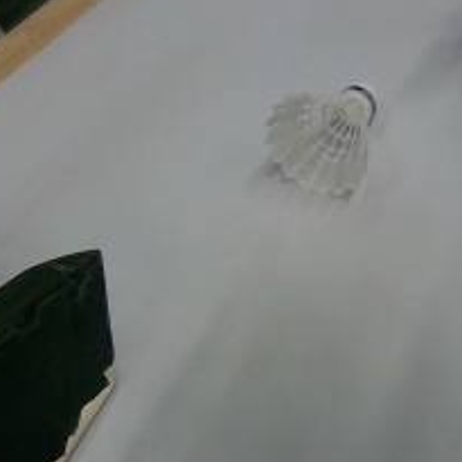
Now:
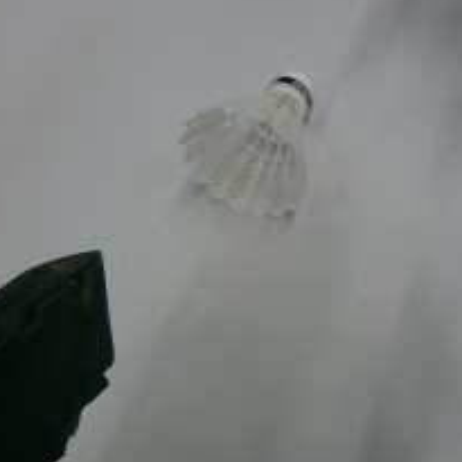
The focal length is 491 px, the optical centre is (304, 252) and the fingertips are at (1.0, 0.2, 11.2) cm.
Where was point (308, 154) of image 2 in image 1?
[369, 147]
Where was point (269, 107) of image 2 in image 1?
[343, 101]
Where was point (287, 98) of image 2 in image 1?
[356, 100]
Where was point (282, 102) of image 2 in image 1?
[353, 101]
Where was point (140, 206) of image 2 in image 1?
[223, 177]
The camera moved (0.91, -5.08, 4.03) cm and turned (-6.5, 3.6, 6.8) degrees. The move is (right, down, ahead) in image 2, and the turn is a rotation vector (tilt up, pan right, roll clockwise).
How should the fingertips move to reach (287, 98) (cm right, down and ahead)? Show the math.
Match in image 1: (356, 100)
Lens distortion: small
With the camera's turn undone = (356, 100) rotated by (6.5, -3.6, -6.8) degrees = (304, 34)
Shift in y = 34 - 98 = -64 px
Pixels from centre = 34 - 252 = -218 px
Depth = (focal length * move down - pixels from centre * move ahead) / shift = (491 * (-5.08) - (-218) * 4.03) / (-64) = (-2494.28 - (-878.54)) / (-64) = -1615.74 / (-64) = 25.2 cm
Right of the camera = (x - centre x) * depth / focal length = (287 - 304) * 25.2 / 491 = -0.9 cm
Down from the camera = (y - centre y) * depth / focal length = (98 - 252) * 25.2 / 491 = -7.9 cm
From the fingertips = (right, down, depth) - fingertips = (-0.9, -7.9, 25.2) - (1.0, 0.2, 11.2) = (-1.9, -8.1, 14.0) cm
Would closing now pinch that exact spot? no
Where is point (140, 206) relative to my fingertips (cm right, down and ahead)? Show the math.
Match in image 1: (223, 177)
Lens distortion: small
With the camera's turn undone = (223, 177) rotated by (6.5, -3.6, -6.8) degrees = (177, 130)
Shift in y = 130 - 206 = -76 px
Pixels from centre = 130 - 252 = -122 px
Depth = (focal length * move down - pixels from centre * move ahead) / shift = (491 * (-5.08) - (-122) * 4.03) / (-76) = (-2494.28 - (-491.66)) / (-76) = -2002.62 / (-76) = 26.4 cm
Right of the camera = (x - centre x) * depth / focal length = (140 - 304) * 26.4 / 491 = -8.8 cm
Down from the camera = (y - centre y) * depth / focal length = (206 - 252) * 26.4 / 491 = -2.5 cm
From the fingertips = (right, down, depth) - fingertips = (-8.8, -2.5, 26.4) - (1.0, 0.2, 11.2) = (-9.8, -2.7, 15.2) cm
Would closing now pinch that exact spot? no
